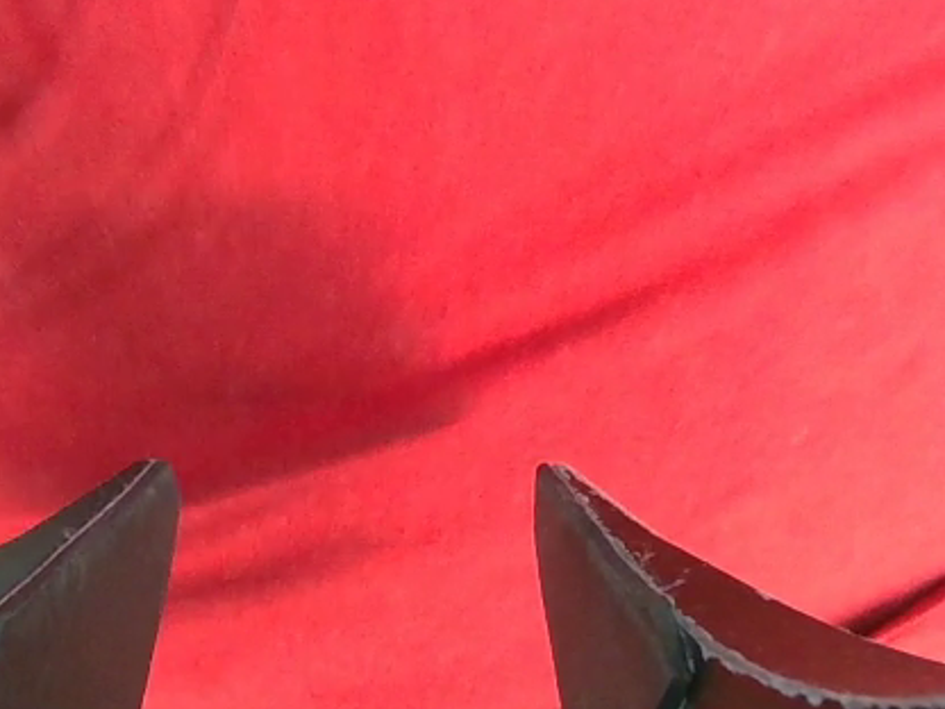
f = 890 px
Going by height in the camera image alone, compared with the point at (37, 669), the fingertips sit higher.
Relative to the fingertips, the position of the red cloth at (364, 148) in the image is higher.
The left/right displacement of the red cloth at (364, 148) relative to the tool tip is 0.2 cm to the right.
